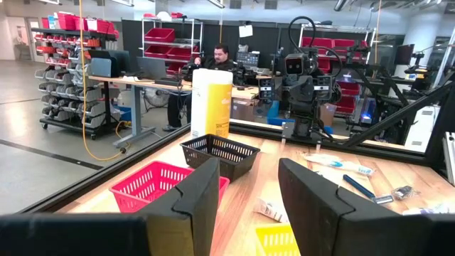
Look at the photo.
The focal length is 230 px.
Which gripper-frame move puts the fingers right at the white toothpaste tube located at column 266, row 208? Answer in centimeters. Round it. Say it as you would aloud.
Right five centimetres / down twenty centimetres / forward twenty-two centimetres.

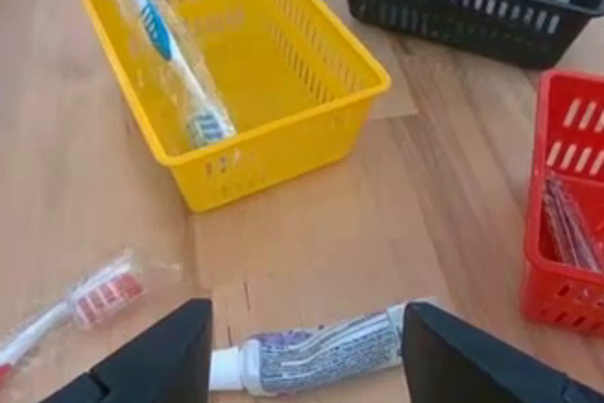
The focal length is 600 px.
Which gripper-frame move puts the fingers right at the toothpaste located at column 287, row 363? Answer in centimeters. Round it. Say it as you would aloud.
Left zero centimetres / down eight centimetres / forward eleven centimetres.

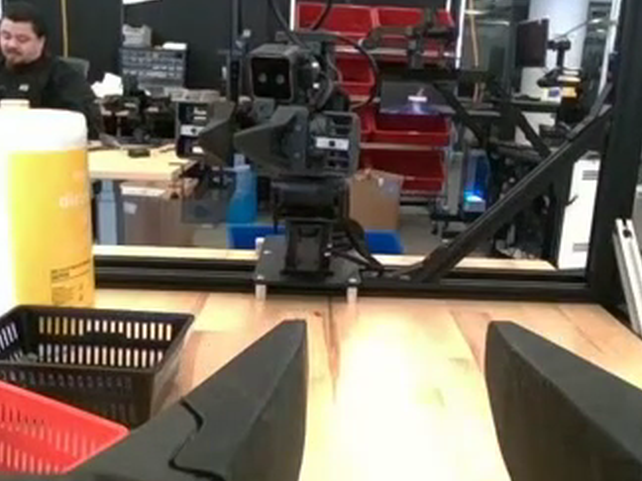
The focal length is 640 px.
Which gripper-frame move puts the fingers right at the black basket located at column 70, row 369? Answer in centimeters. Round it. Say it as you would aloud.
Left twenty centimetres / down eighteen centimetres / forward twenty-nine centimetres.

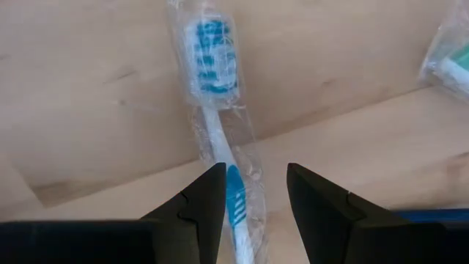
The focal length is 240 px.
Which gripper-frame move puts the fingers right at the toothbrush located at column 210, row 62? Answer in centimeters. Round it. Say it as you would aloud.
Left two centimetres / up five centimetres / forward one centimetre.

